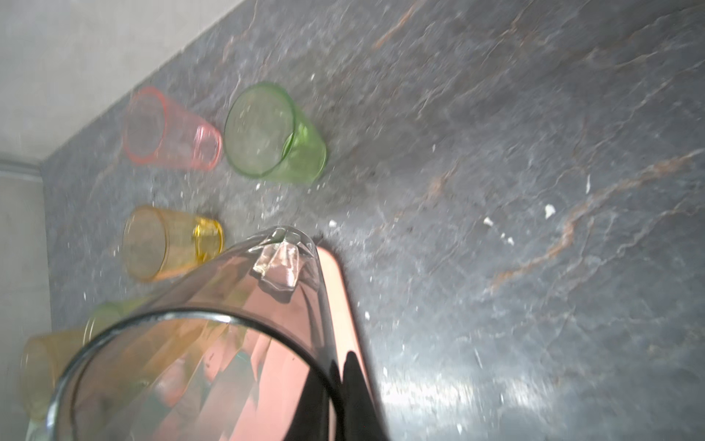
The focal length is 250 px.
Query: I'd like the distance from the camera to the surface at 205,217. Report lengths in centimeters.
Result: 38 centimeters
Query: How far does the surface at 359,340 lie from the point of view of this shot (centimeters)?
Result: 28 centimeters
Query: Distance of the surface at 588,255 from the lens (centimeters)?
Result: 21 centimeters
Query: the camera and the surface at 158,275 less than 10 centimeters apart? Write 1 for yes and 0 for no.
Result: 0
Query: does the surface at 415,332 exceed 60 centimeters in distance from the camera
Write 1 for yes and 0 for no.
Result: 0
